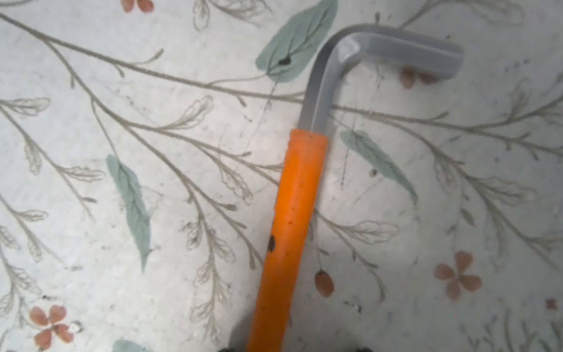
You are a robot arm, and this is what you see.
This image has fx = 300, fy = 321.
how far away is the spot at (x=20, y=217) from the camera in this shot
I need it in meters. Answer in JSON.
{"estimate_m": 0.100}
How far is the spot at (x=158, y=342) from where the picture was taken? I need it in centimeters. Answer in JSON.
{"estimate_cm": 9.6}
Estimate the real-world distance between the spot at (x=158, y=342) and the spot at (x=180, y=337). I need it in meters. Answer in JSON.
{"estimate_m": 0.008}
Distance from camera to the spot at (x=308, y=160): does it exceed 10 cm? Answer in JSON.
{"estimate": false}
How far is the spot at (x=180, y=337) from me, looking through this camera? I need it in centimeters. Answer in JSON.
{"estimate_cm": 9.6}
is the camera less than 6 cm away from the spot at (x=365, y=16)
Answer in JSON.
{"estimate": false}
